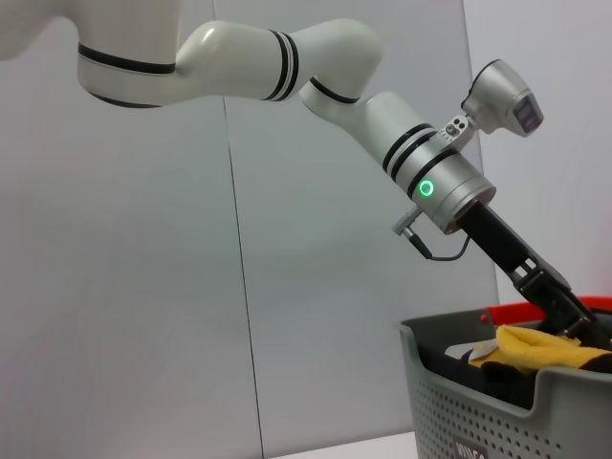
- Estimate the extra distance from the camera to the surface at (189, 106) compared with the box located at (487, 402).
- 34.1 centimeters
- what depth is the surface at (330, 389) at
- 83.4 centimeters
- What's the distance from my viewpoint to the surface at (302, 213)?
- 83.2 centimeters
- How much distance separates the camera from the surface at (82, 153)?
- 75.4 centimeters
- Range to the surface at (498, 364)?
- 51.4 centimeters
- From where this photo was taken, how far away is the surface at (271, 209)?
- 81.9 centimeters
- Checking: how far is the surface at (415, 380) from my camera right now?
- 59.3 centimeters
